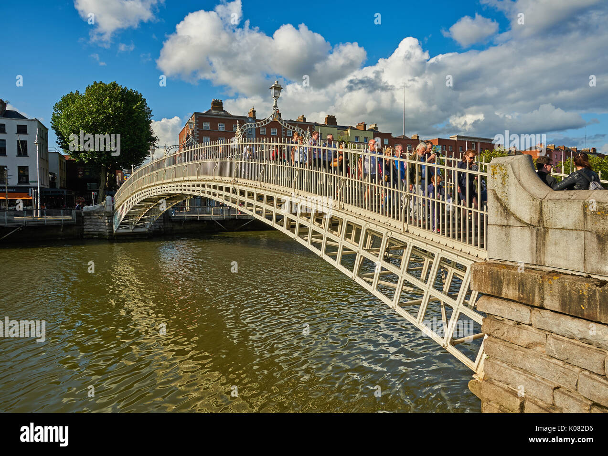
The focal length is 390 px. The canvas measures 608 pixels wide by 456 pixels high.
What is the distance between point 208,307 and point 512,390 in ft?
31.4

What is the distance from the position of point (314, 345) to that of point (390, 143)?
58763 millimetres

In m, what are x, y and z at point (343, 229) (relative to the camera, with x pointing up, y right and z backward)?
(-0.04, 0.86, -8.62)

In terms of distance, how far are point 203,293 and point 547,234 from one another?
39.4 ft

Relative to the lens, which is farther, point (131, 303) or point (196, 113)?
point (196, 113)

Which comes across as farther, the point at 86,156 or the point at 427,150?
the point at 86,156

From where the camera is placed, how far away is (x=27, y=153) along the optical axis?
4302 centimetres

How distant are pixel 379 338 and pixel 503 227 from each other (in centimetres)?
543

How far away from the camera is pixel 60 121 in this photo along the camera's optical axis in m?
39.7

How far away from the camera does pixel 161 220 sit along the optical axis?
3271 cm

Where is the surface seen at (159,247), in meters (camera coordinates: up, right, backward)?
(-1.33, -9.76, -26.58)

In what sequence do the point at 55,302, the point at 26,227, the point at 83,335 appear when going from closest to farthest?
1. the point at 83,335
2. the point at 55,302
3. the point at 26,227

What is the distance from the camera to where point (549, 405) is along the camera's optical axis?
405 cm

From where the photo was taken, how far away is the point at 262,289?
14.3m

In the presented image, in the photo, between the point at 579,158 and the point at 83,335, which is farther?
the point at 83,335

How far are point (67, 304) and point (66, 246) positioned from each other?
16.2 metres

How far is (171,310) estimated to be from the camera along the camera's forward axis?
40.2 ft

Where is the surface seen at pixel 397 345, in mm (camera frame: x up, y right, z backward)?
(-2638, 2083, -8744)

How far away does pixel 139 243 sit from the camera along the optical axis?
28.6 meters

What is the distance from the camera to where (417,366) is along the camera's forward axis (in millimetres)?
7665

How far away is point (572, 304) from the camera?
3.68 metres

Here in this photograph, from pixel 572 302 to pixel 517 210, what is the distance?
3.67ft
